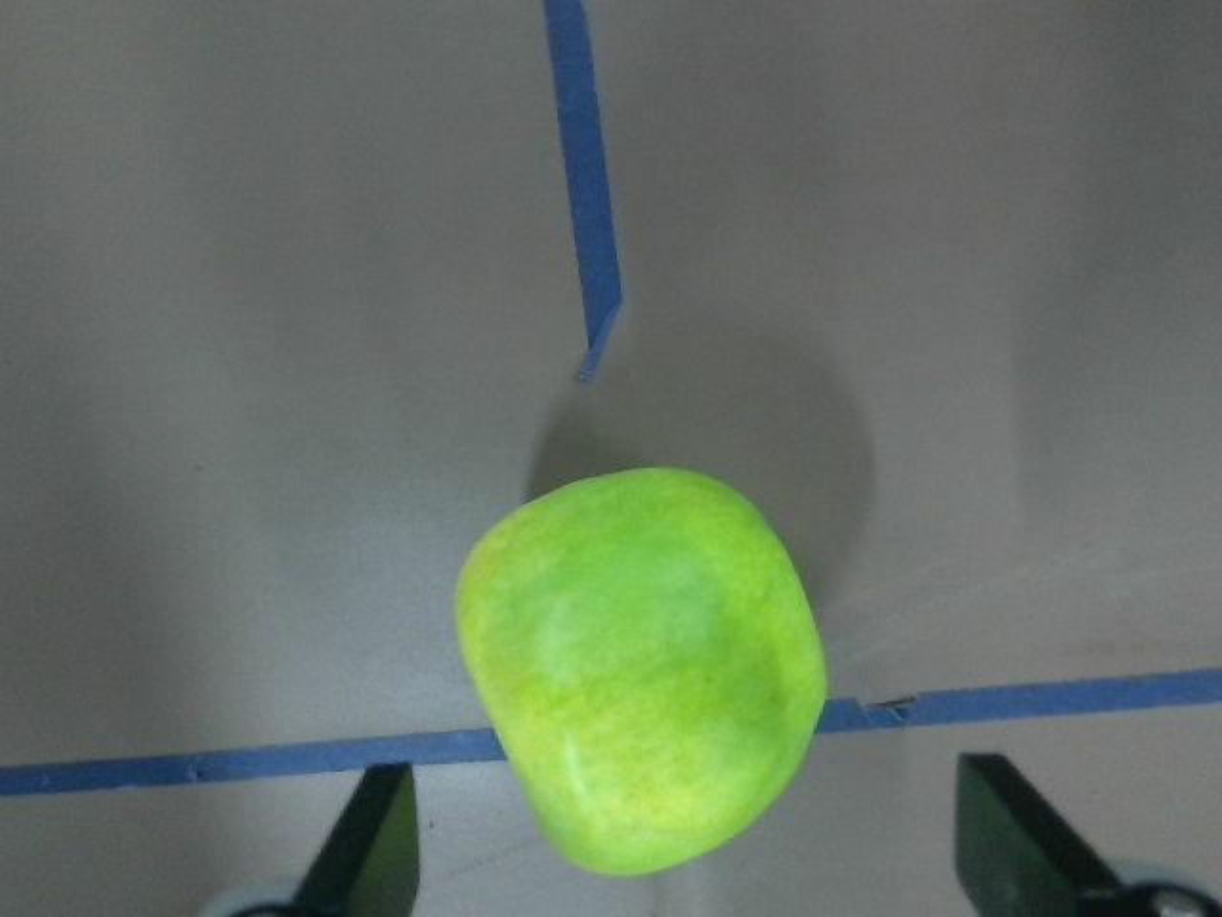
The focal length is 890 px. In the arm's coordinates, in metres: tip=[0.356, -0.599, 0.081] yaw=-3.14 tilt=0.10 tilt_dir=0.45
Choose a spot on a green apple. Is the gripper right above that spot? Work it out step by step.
Green apple: pixel (638, 635)
Spot straight below the gripper: (680, 767)
Error right in the image: about -0.008 m
Error up in the image: about 0.022 m
Image right, in the arm's axes = (cos(yaw), sin(yaw)) = (cos(-3.14), sin(-3.14)) = (-1.000, -0.002)
Image up, in the arm's axes = (-sin(yaw), cos(yaw)) = (0.002, -1.000)
Move = error right * image right + error up * image up = -0.008 * (-1.000, -0.002) + 0.022 * (0.002, -1.000) = (0.008, -0.022) m
New position = tip + move = (0.356, -0.599) + (0.008, -0.022) = (0.364, -0.621) m
Length of the move = sqrt(0.008^2 + (-0.022)^2) = 0.023 m
Lined up (within 0.02 m)? 0.023 >= 0.02, so no
